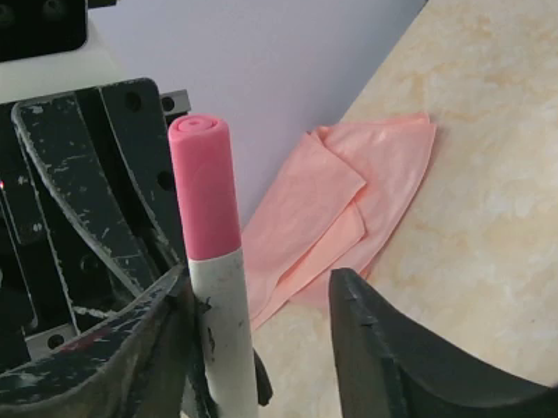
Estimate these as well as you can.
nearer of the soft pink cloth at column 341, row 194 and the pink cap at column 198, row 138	the pink cap
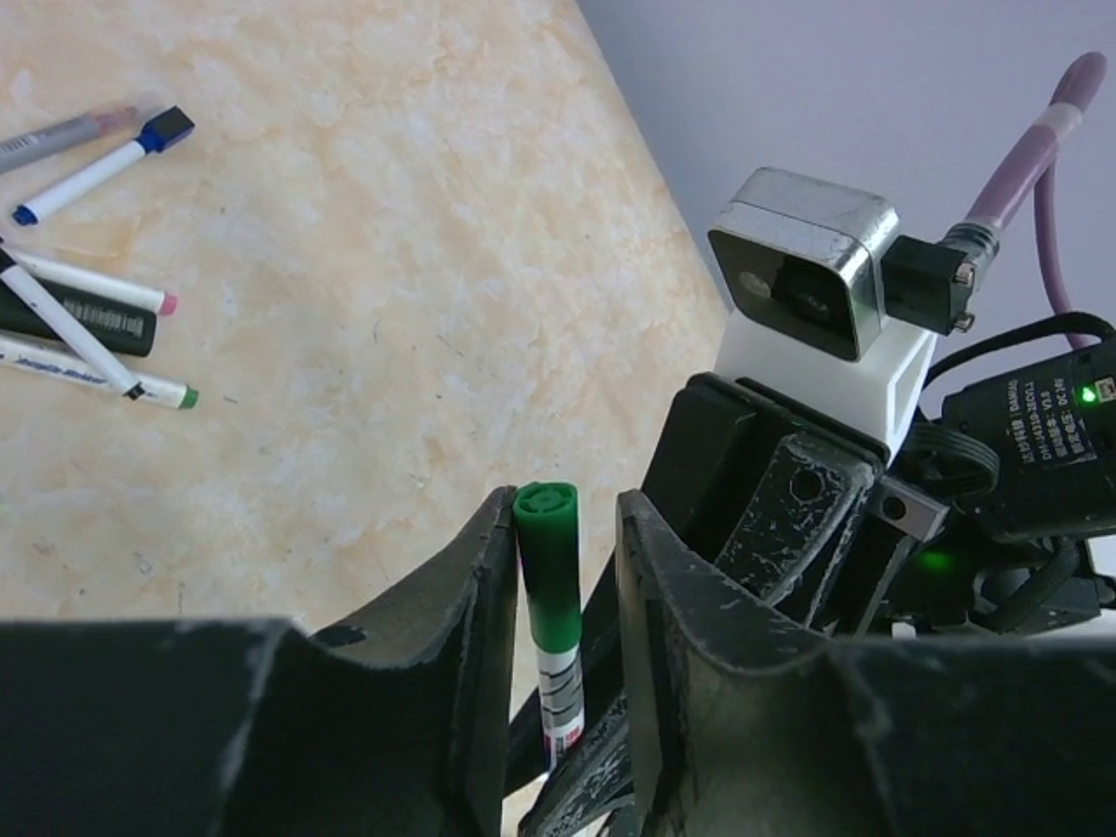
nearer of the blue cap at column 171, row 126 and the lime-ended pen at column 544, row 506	the lime-ended pen
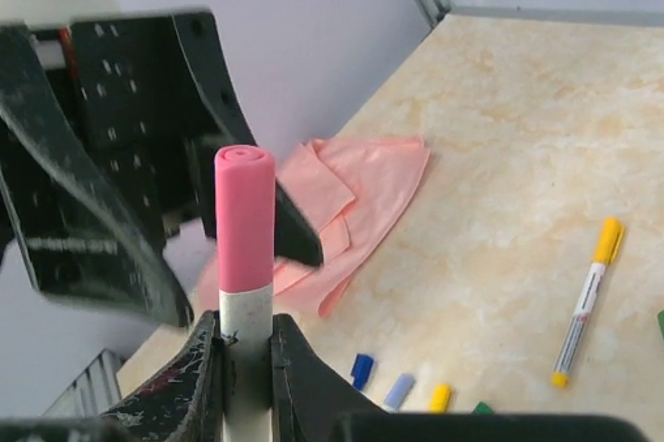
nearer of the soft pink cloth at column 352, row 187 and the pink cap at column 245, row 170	the pink cap
